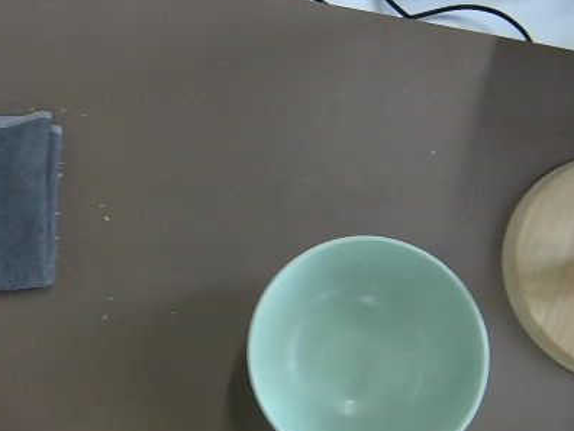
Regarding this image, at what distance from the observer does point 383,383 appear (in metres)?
0.423

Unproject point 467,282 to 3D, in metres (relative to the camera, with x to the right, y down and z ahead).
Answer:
(0.118, 0.044, 0.453)

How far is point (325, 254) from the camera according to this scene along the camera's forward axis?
0.399 m

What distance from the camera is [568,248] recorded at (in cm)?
45.0

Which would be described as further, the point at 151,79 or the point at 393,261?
the point at 151,79

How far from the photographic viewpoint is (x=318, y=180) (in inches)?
18.41

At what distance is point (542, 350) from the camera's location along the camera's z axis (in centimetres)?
44.2

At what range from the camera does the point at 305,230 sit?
457 mm

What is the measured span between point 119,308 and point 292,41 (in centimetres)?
22.7

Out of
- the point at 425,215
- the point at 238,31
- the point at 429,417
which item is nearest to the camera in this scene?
the point at 429,417

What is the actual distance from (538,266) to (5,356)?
352 millimetres

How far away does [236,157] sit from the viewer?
0.470 meters

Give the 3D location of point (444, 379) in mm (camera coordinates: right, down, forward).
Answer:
(93, 98, 404)

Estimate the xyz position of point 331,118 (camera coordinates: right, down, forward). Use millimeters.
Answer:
(30, -68, 481)

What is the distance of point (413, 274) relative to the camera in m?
0.407

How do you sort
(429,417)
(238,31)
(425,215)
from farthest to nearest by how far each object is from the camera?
1. (238,31)
2. (425,215)
3. (429,417)

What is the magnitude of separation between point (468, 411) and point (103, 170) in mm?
282

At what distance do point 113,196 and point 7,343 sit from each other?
0.122 metres

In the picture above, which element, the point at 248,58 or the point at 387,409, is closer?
the point at 387,409

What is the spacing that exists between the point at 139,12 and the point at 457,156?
0.819 feet

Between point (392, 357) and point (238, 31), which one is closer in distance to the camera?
point (392, 357)

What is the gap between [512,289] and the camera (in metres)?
0.448

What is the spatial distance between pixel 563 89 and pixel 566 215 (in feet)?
0.314
